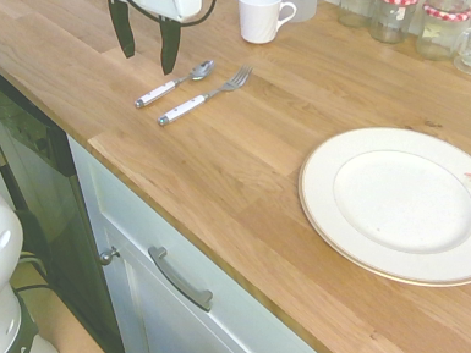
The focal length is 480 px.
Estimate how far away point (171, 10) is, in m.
0.61
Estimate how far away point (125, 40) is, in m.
0.73
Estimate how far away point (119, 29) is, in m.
0.72
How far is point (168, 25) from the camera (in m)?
0.64
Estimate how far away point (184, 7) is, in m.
0.60
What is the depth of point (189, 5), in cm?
60.4
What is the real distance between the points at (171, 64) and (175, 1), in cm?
12.1
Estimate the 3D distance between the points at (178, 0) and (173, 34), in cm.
7.7
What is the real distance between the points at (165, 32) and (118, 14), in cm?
10.2
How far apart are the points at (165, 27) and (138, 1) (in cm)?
5.1
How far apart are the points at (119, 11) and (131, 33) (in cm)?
4.2
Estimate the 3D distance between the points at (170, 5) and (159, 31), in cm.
6.0
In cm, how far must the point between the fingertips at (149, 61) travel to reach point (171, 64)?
5.0
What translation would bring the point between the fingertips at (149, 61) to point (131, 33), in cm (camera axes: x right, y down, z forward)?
-2.9, -4.4, 0.5
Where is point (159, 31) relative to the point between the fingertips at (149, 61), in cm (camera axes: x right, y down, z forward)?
2.5, -3.3, -6.8
